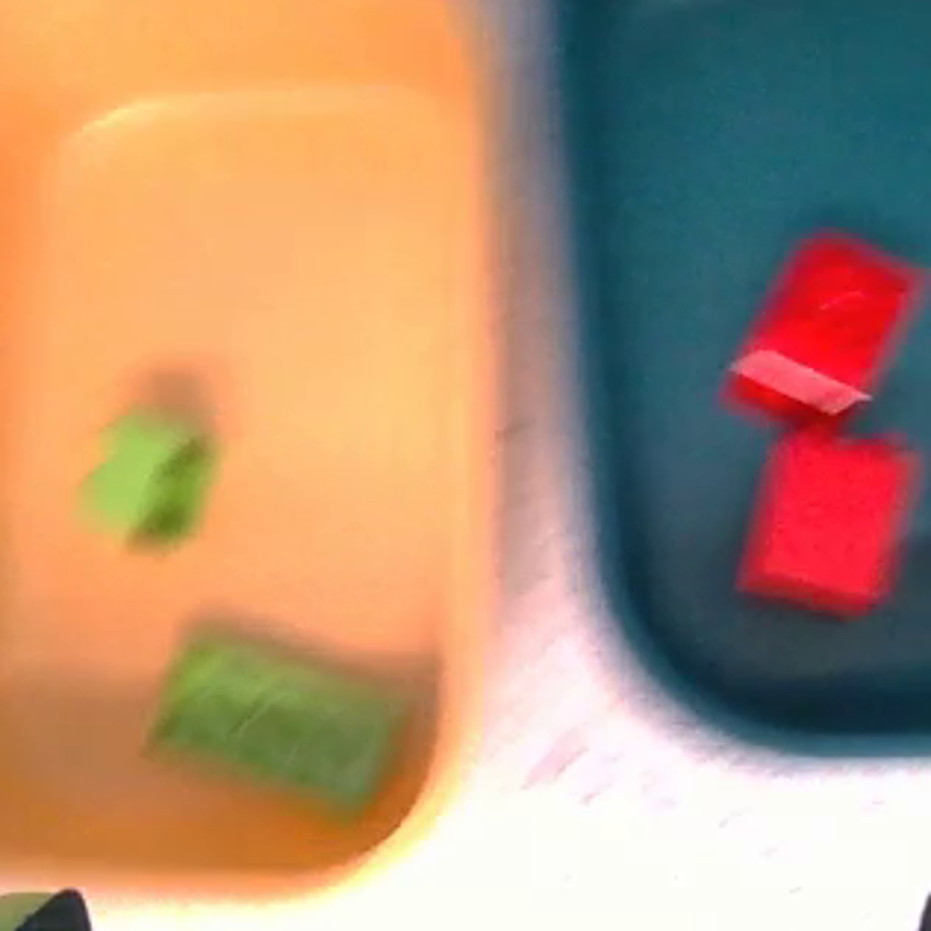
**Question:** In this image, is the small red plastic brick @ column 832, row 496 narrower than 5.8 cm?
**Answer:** Yes

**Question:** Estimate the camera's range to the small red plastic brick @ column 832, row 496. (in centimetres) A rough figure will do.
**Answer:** 29 cm

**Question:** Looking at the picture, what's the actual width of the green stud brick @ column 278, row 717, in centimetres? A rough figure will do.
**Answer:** 3 cm

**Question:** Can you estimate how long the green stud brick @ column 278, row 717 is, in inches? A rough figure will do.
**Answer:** 3 in

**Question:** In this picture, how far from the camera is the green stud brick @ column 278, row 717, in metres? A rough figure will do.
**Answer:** 0.32 m

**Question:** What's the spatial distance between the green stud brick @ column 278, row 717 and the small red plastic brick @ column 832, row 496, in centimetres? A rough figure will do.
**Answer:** 16 cm

